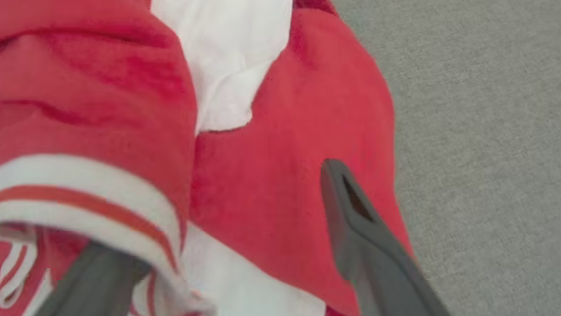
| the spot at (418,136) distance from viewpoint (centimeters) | 20.6 |
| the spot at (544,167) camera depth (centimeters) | 21.1 |
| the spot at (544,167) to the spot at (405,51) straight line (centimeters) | 9.9 |
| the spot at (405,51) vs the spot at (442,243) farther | spot at (405,51) |
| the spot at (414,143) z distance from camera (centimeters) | 20.5 |
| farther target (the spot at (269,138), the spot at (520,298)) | spot at (520,298) |
